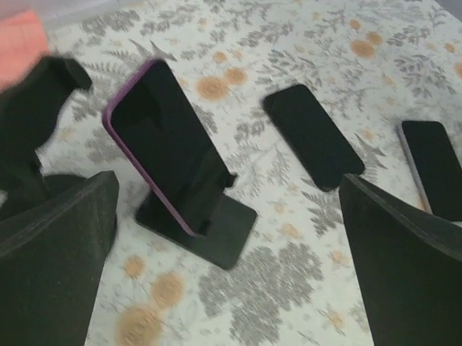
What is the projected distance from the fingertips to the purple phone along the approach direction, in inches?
4

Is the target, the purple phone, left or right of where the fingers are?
left

